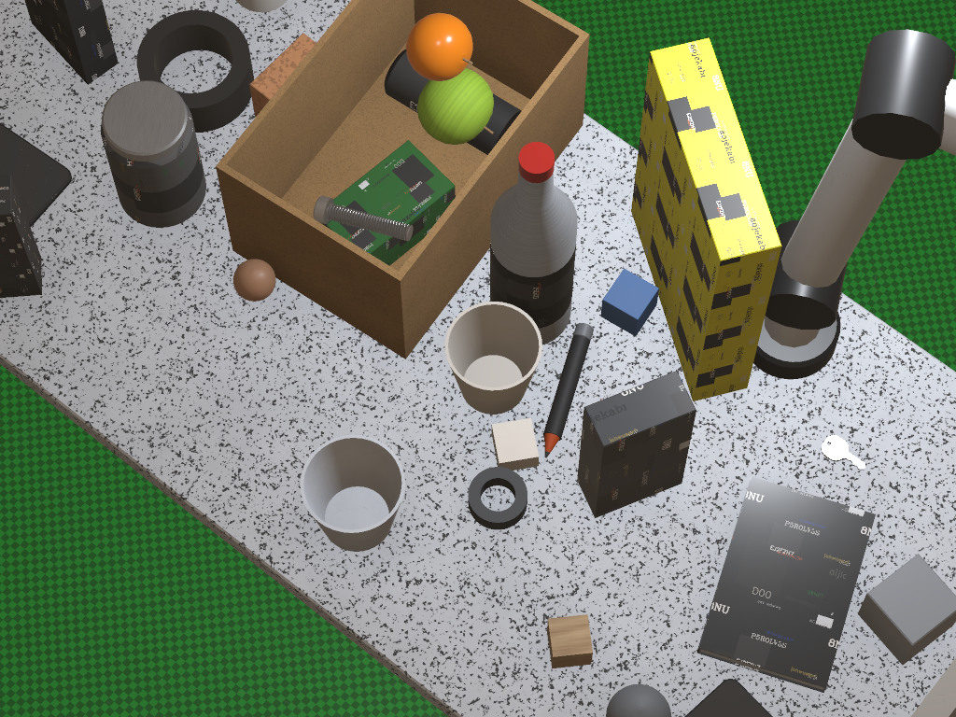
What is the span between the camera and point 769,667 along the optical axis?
2.225 metres

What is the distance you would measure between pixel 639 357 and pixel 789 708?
358 mm

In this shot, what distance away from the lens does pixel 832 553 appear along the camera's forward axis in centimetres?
226.7

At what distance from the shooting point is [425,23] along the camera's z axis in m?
2.306

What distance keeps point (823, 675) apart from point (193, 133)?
0.749 metres

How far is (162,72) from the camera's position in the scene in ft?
8.152

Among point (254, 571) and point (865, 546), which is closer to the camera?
point (865, 546)

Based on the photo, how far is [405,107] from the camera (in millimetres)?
2465

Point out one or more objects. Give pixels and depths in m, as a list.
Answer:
- book [786, 584]: 2.256 m
- block [515, 444]: 2.301 m

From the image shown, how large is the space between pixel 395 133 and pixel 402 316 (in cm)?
25.5

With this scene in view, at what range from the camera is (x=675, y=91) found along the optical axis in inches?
83.98

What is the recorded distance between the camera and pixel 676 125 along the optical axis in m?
2.120

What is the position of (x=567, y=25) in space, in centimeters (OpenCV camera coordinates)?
(8.1, -30.3, 230.8)

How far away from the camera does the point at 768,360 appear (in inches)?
91.56

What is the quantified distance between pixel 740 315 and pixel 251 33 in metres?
0.619

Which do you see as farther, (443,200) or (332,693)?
(332,693)

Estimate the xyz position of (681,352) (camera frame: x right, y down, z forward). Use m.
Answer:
(0.187, -0.006, 2.342)

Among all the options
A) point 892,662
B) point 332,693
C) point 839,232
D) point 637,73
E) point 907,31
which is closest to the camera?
point 907,31
